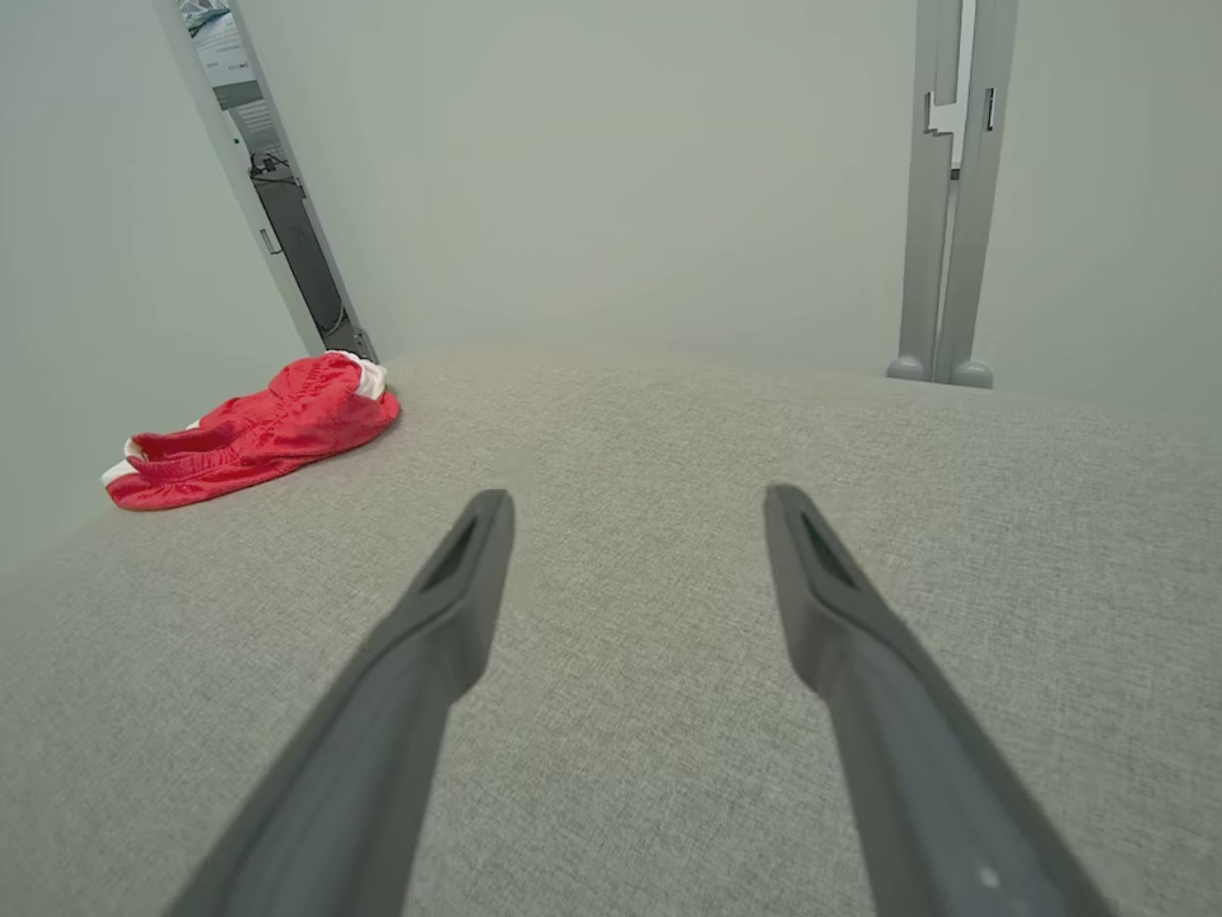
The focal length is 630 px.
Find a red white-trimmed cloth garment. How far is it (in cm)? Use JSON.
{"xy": [323, 409], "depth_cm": 41.5}
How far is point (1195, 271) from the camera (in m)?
0.525
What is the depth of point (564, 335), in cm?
95.5
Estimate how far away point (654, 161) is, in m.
0.740
